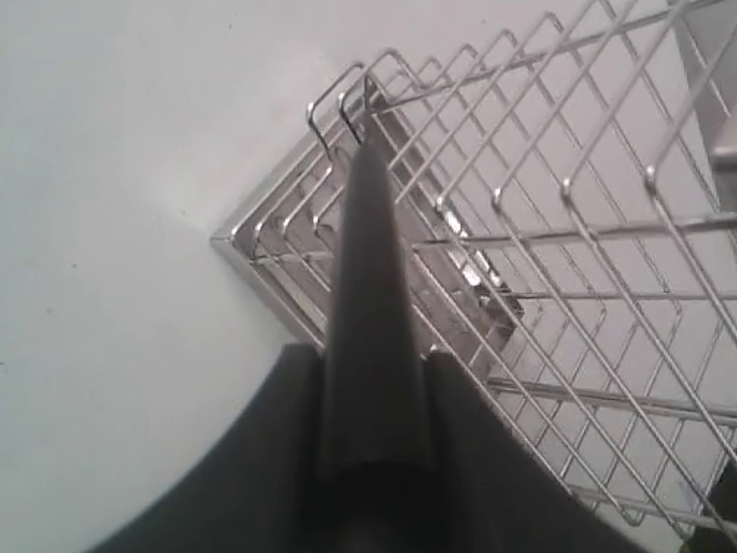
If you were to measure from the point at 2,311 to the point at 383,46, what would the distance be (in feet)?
0.657

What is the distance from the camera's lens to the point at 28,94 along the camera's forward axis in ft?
0.782

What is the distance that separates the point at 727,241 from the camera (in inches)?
21.06

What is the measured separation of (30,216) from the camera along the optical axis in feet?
0.783

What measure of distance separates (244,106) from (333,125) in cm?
4.4

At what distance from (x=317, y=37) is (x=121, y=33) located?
0.287 feet

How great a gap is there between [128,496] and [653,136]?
1.360ft

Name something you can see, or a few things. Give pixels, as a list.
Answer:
- holder [577,212]
- knife [359,243]

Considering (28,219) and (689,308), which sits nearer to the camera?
(28,219)

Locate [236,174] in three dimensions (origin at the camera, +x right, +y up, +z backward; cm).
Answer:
(-5.2, 4.1, -28.6)

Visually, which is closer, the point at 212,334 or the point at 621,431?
the point at 212,334

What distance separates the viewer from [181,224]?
0.272m

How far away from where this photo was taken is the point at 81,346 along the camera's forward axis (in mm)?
248

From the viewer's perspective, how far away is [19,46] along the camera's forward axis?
0.776ft

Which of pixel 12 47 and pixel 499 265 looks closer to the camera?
pixel 12 47

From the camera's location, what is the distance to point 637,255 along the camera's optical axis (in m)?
0.466

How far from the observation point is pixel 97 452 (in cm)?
25.1

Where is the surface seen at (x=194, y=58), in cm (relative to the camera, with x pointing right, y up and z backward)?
(-6.6, 8.4, -27.6)
